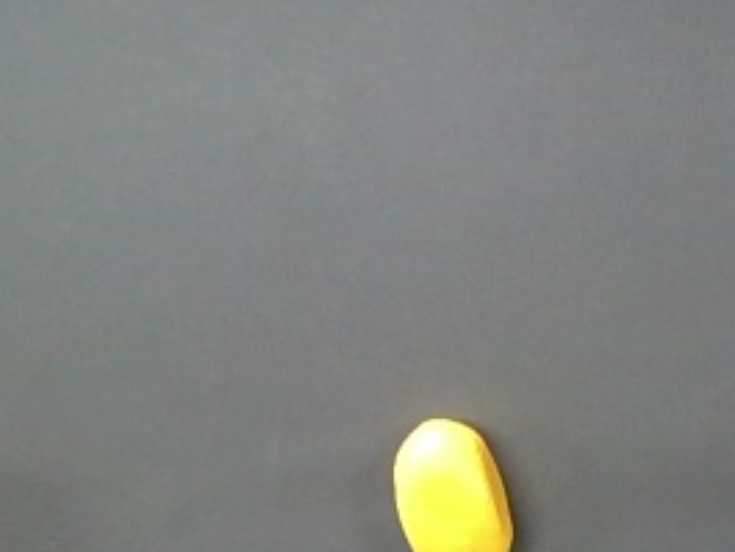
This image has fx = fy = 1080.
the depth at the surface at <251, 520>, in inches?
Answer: 22.7 inches
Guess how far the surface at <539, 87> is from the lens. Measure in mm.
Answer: 524 millimeters
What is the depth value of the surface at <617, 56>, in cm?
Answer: 51.5 centimeters
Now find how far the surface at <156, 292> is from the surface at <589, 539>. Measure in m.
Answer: 0.253 meters
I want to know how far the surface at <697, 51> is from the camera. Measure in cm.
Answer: 50.6 centimeters
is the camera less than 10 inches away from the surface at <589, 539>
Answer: nope
